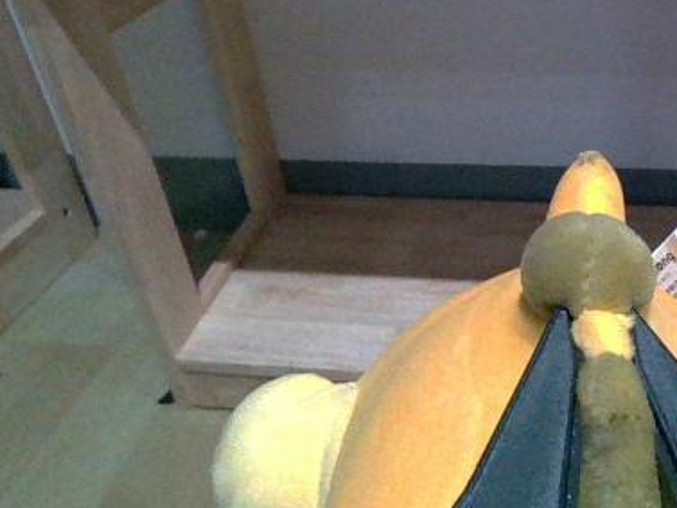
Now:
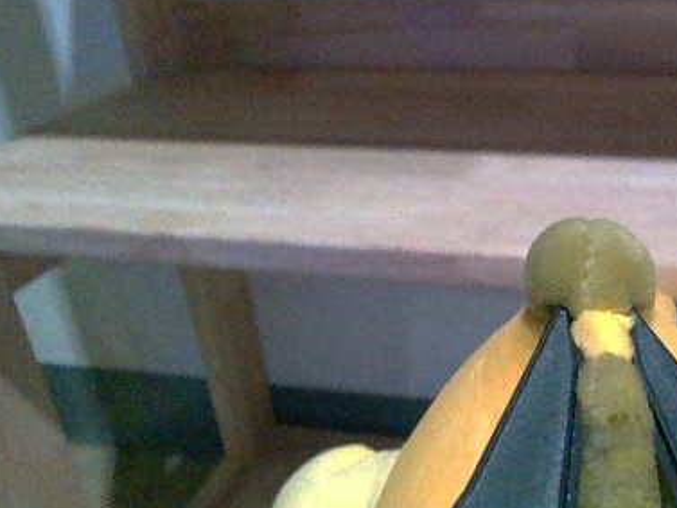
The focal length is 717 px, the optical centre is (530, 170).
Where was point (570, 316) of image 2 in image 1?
on the gripper
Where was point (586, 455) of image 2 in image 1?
on the gripper
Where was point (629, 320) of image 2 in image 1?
on the gripper
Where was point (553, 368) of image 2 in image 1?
on the gripper
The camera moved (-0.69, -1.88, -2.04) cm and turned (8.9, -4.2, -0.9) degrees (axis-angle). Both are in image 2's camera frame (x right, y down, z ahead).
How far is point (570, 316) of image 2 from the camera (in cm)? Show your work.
Match in image 1: it moves with the camera, so can't triangulate
Depth ≈ 9.6 cm
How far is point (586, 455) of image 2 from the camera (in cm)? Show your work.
Match in image 1: it moves with the camera, so can't triangulate
Depth ≈ 7.5 cm
